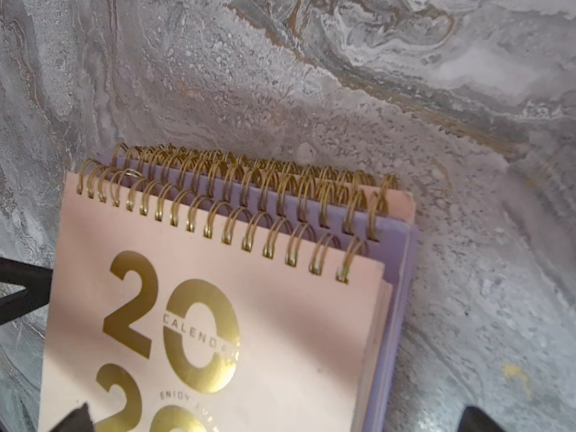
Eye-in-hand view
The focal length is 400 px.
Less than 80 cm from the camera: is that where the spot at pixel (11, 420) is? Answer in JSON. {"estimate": true}
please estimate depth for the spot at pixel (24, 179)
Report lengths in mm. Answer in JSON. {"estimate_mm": 332}
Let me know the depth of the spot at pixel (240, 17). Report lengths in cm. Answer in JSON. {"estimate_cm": 21.2}
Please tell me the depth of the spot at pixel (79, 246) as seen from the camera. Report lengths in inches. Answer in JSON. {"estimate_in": 6.8}
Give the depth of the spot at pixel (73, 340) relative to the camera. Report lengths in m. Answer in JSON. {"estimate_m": 0.176}
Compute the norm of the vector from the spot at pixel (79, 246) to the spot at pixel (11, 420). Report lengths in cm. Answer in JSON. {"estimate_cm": 28.9}
